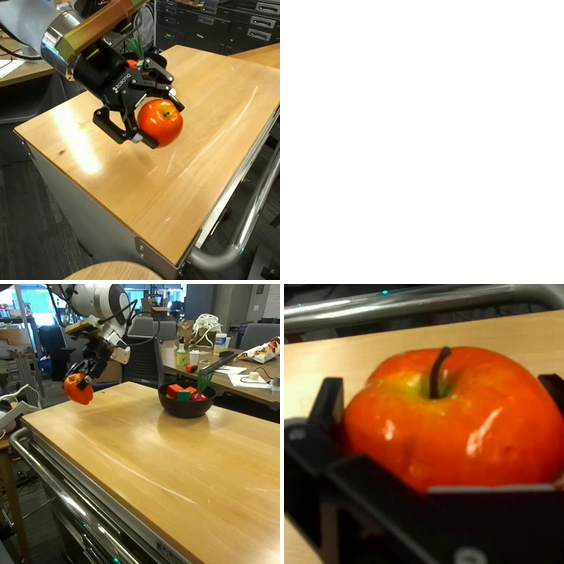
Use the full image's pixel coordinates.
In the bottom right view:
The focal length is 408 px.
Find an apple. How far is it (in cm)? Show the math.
Location: (463, 426)
Edge pixels: (345, 424), (560, 411)
Span in the image = √((560 − 345)² + (424 − 411)²) = 215 px
Physical span ≈ 7.0 cm
Distance = focal length × physical span ÷ span in the image = 408 × 7.0 ÷ 215 = 13.3 cm
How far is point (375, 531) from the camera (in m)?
0.079
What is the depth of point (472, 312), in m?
0.373
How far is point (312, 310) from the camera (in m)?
0.387
